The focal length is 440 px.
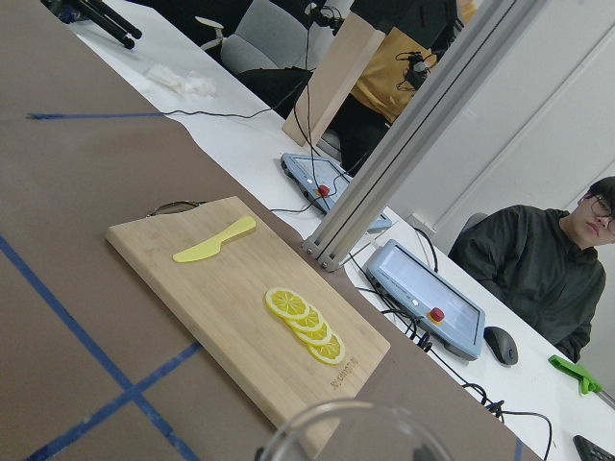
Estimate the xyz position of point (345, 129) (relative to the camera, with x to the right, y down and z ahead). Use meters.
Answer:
(0.136, -0.371, 1.648)

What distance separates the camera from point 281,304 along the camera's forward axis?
21.96 inches

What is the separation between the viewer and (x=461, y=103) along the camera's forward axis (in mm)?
564

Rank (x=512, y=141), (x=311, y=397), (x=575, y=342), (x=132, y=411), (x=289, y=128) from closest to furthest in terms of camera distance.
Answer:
1. (x=132, y=411)
2. (x=311, y=397)
3. (x=289, y=128)
4. (x=575, y=342)
5. (x=512, y=141)

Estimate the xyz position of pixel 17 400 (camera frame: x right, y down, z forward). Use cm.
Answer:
(-22.5, 13.3, 34.2)

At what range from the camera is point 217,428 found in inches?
16.33

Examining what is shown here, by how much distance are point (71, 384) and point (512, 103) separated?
93.25 inches

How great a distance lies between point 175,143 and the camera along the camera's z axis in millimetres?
763

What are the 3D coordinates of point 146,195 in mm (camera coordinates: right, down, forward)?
(-225, -47, 617)

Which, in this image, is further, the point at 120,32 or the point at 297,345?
the point at 120,32

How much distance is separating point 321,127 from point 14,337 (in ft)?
3.677

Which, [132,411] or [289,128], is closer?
[132,411]

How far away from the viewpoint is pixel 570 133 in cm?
217.6

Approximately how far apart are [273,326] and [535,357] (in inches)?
35.45

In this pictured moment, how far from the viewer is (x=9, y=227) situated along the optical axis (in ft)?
1.498

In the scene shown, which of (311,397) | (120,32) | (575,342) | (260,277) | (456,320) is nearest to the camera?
(311,397)

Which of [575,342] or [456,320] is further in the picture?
[575,342]

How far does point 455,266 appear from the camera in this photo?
1.326 m

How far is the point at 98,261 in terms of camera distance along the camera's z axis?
1.594ft

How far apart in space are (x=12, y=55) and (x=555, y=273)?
59.77 inches

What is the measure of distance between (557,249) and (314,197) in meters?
0.884

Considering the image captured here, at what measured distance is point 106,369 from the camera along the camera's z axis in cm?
39.9

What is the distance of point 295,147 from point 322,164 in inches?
4.91
